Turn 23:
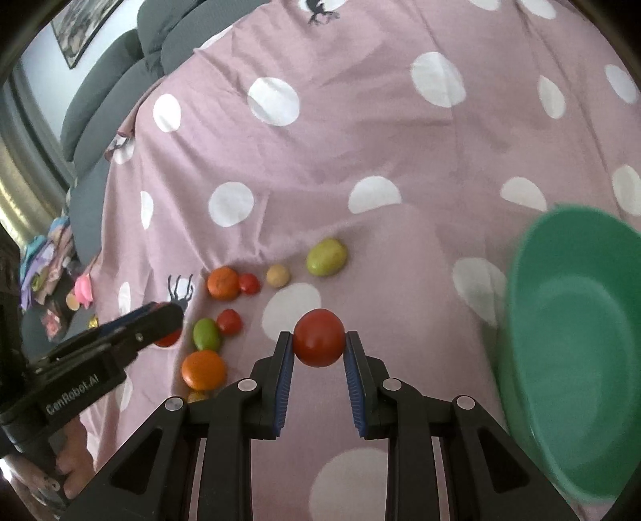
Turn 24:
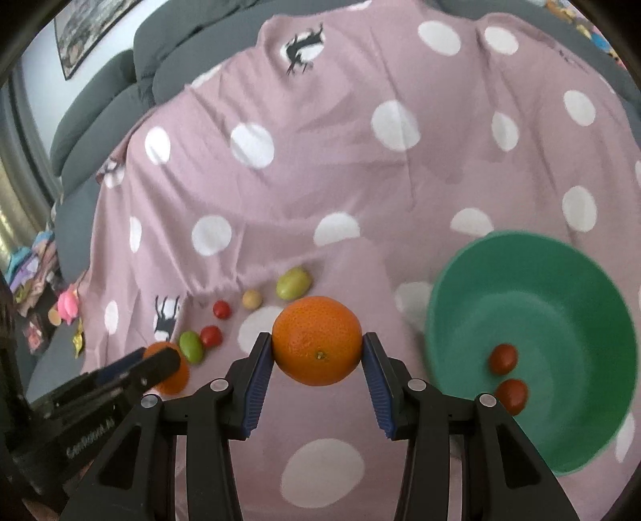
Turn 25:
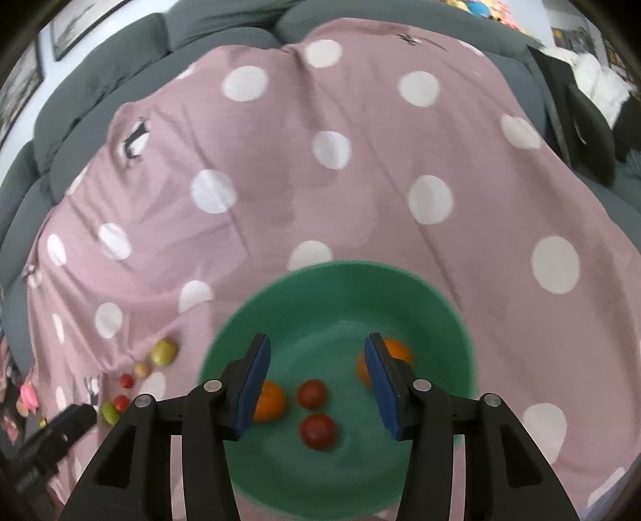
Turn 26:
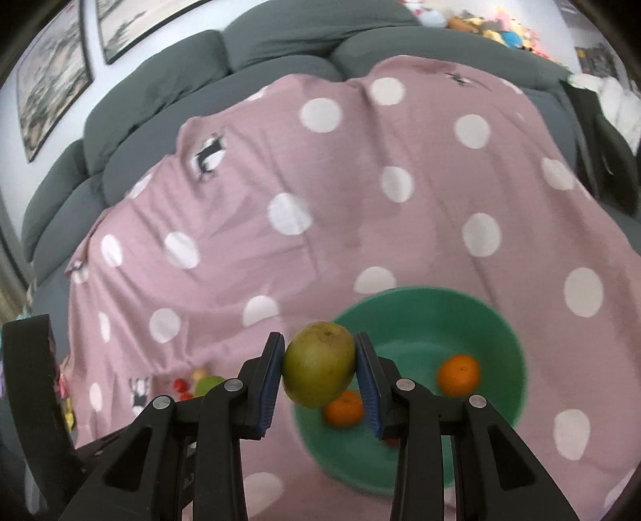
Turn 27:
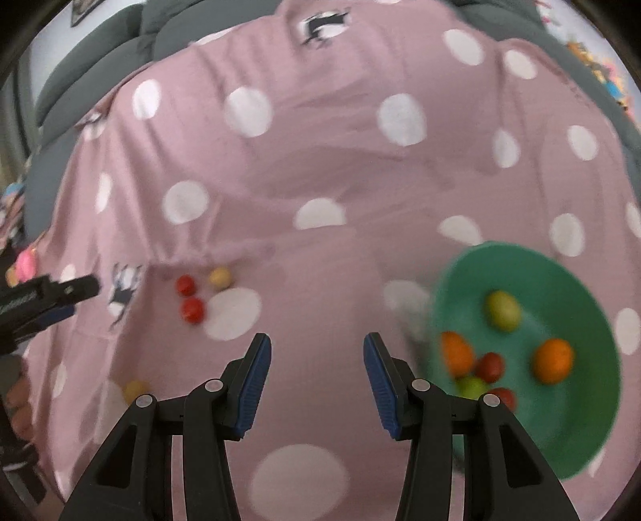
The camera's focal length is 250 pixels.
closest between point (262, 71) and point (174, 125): Point (262, 71).
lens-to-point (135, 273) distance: 27.7 cm.
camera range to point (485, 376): 15.6 cm.
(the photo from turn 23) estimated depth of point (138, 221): 35.9 cm.
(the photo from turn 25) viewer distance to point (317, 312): 24.9 cm.
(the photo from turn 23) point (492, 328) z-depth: 14.2 cm.
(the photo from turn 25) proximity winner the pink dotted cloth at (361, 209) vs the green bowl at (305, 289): The green bowl.
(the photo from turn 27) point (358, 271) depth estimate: 24.1 cm.
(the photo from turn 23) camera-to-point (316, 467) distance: 14.2 cm.
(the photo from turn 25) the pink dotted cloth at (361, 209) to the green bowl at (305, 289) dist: 18.3 cm.
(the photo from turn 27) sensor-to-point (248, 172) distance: 31.0 cm.
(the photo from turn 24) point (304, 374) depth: 10.6 cm.
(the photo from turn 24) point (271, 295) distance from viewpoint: 32.5 cm.
